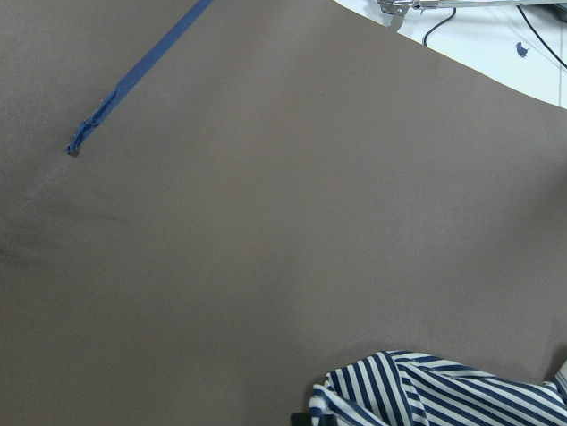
| distance from camera to point (495, 74) | 57.2 centimeters |
| point (322, 51) depth | 34.6 centimeters |
| depth at point (261, 354) | 21.9 centimeters |
| point (183, 271) or point (21, 15) in front | point (183, 271) |
| foreground pick, point (79, 379) vs point (308, 265) | point (79, 379) |
